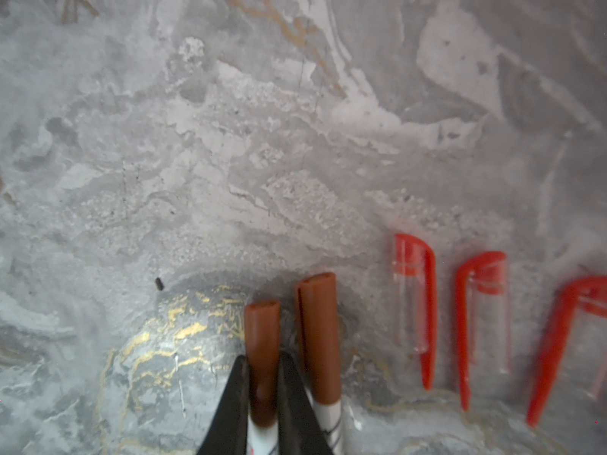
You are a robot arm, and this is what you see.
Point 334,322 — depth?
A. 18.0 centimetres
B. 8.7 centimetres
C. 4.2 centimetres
B

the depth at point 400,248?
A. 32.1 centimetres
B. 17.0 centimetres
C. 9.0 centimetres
C

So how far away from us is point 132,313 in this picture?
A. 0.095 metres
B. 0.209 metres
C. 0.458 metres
A

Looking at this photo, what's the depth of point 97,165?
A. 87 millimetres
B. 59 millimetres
A

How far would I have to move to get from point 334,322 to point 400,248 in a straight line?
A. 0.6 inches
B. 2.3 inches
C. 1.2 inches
C

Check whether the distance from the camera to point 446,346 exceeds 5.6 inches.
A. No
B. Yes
A

